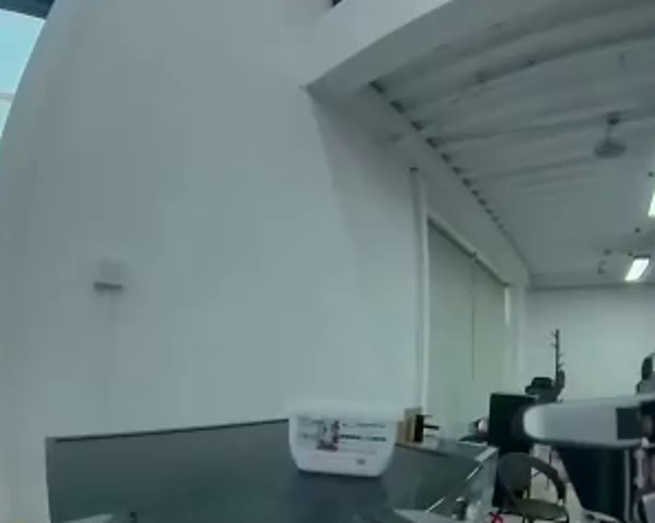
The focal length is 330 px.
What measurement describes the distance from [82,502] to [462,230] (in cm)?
385.0

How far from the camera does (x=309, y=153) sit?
170.9 centimetres

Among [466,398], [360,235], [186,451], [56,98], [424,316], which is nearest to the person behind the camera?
[186,451]

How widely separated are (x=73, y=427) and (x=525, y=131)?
10.369 feet

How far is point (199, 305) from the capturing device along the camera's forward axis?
1.07 meters

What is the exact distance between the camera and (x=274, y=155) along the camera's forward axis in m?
1.51

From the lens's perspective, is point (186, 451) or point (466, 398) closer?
point (186, 451)

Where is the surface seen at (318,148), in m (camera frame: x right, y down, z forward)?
(-0.036, -0.585, 1.774)

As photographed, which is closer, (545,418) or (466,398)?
(545,418)

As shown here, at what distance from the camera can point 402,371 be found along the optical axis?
2.10m

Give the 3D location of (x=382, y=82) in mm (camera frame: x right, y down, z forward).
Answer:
(370, -1143, 2149)

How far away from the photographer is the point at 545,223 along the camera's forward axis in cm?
388.7

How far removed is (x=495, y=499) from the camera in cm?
192.9

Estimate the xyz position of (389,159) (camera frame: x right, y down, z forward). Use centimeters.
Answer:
(43.2, -70.8, 240.5)

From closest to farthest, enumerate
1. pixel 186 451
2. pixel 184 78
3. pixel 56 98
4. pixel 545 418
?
pixel 545 418 < pixel 186 451 < pixel 56 98 < pixel 184 78

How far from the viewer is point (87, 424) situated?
701mm

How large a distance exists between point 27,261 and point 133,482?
74.7 centimetres

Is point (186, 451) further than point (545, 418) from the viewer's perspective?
Yes

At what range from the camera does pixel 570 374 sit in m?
4.81

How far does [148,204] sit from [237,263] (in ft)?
1.27

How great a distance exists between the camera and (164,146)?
1093 mm

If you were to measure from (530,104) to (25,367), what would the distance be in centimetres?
297.6

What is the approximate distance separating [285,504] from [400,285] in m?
2.00
